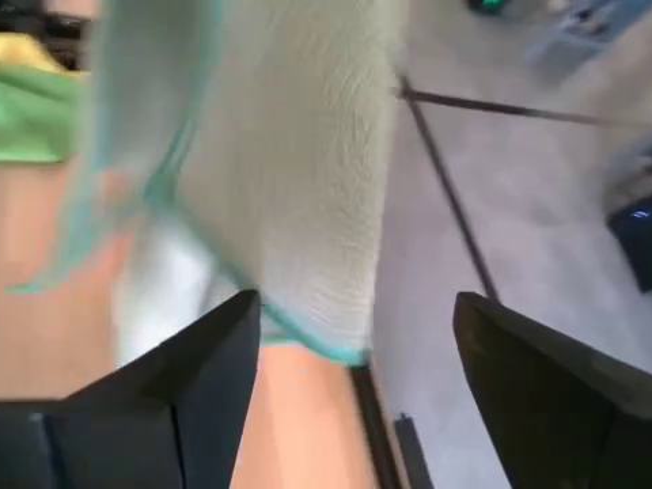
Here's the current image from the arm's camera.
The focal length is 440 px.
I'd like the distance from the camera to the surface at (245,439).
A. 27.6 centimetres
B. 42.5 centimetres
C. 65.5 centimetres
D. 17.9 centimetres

B. 42.5 centimetres

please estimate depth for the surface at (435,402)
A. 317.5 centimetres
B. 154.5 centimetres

B. 154.5 centimetres

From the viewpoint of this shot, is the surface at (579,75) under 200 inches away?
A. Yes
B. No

A. Yes

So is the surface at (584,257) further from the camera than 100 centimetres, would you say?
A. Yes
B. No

A. Yes

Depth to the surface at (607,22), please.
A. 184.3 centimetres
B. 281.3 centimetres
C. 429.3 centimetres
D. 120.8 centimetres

B. 281.3 centimetres

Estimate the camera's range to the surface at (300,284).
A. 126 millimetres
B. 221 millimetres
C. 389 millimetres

A. 126 millimetres

